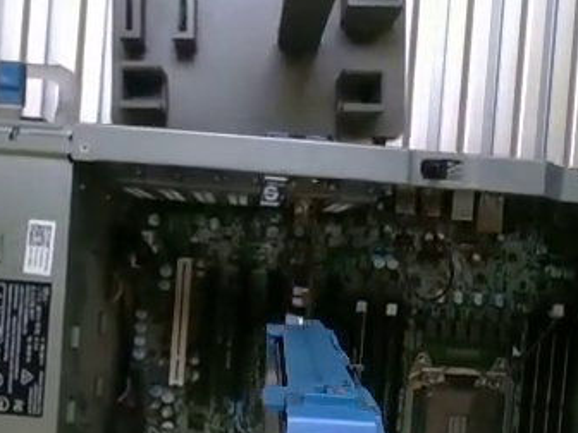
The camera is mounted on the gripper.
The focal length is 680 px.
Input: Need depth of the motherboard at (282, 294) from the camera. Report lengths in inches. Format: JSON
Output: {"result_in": 18.3}
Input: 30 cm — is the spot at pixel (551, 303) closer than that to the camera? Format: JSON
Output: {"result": false}
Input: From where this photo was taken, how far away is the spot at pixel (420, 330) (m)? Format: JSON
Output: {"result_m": 0.467}
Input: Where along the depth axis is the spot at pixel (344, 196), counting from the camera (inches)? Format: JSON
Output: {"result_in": 14.4}
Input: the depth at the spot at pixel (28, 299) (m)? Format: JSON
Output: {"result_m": 0.312}
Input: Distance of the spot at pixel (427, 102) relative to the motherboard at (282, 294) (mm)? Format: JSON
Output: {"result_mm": 175}
